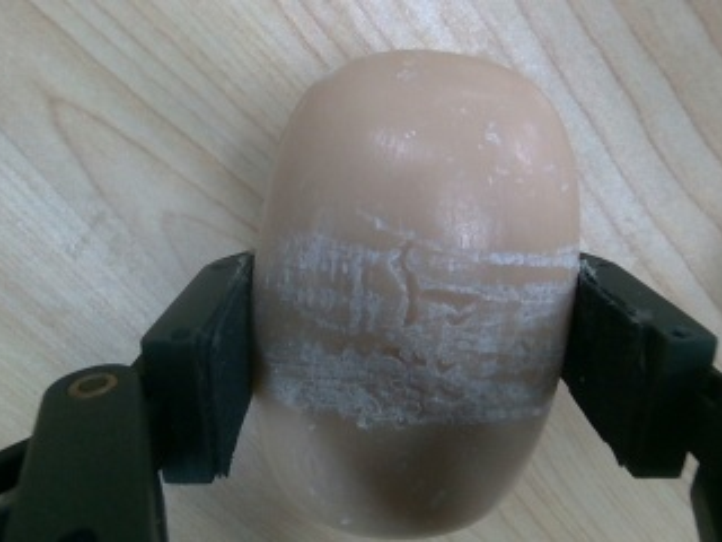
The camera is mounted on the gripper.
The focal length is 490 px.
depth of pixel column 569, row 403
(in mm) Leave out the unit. 123
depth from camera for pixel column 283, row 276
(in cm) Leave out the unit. 8
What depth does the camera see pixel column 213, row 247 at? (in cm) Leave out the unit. 11
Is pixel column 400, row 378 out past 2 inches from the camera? Yes
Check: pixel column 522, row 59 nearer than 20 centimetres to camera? Yes
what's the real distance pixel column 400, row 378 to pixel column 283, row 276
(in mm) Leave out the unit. 24
